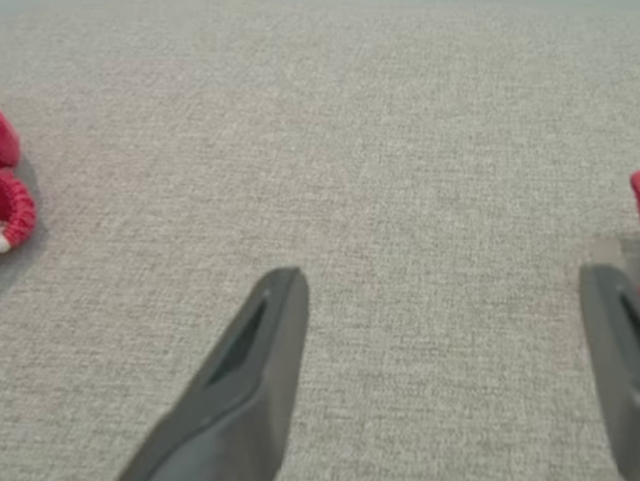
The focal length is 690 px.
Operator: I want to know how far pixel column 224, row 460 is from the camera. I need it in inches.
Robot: I'd estimate 3.0 inches.
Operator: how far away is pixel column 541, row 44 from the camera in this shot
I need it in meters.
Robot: Looks like 0.320 meters.
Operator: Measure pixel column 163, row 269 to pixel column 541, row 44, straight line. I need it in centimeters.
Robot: Roughly 21.1 centimeters in a straight line.
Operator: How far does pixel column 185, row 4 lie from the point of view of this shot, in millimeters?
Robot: About 411 millimeters from the camera.
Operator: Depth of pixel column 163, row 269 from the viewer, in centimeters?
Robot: Its depth is about 22.3 centimeters.
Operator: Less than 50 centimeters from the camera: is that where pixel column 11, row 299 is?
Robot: Yes.
